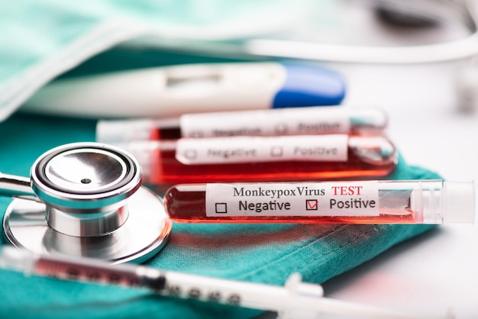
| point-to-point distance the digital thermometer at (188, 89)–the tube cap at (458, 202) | 10.8cm |
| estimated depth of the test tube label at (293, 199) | 28.8cm |
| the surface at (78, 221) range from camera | 27.8cm |
